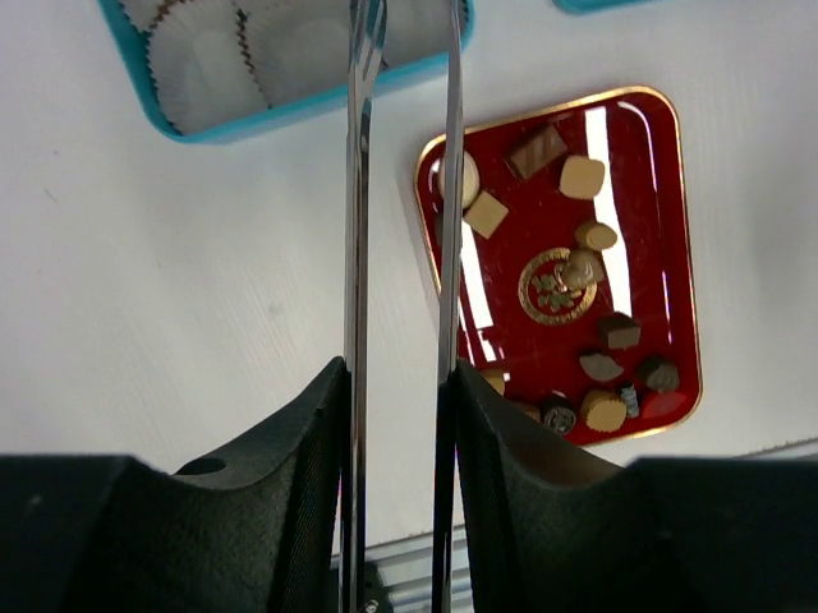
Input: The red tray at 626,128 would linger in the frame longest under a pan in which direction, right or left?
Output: Right
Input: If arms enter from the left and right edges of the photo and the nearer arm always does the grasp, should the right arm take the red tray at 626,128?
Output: Yes
